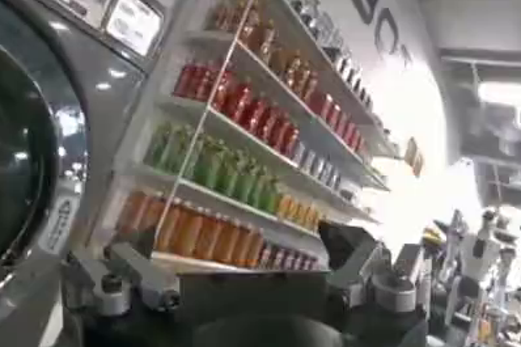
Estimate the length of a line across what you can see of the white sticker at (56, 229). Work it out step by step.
Real size ≈ 10.5 cm
Opposite edges: (48, 252), (71, 195)
Size in pixels = √((71 - 48)² + (252 - 195)²) = 61 px
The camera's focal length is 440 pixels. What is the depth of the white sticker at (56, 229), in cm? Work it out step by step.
Distance from the camera = focal length × real size / size in pixels = 440 × 10.5 / 61 = 75.7 cm
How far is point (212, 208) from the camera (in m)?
2.196
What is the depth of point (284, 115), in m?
2.622
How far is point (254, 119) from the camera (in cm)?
229.0
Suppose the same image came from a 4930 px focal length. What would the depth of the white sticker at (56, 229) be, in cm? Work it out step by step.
Distance from the camera = focal length × real size / size in pixels = 4930 × 10.5 / 61 = 848.6 cm
